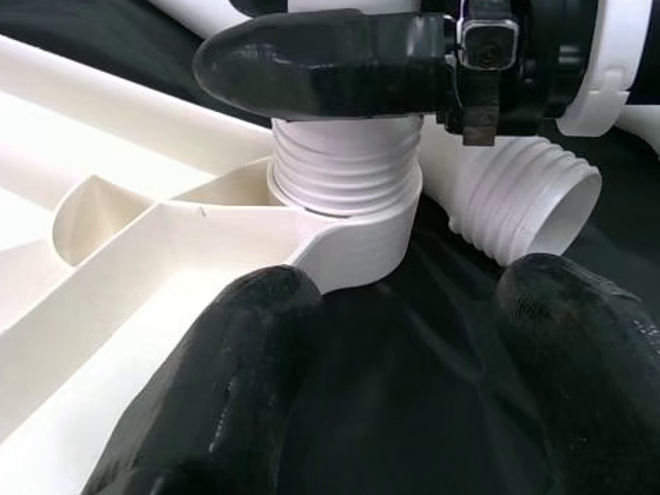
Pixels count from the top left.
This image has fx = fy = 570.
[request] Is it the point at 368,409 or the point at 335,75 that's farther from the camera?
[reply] point at 368,409
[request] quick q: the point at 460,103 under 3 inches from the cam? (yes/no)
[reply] No
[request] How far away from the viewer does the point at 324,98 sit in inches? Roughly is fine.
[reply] 5
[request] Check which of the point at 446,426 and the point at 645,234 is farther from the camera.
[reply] point at 645,234
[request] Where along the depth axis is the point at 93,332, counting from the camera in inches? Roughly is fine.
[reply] 6
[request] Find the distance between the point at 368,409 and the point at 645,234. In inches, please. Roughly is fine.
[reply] 6
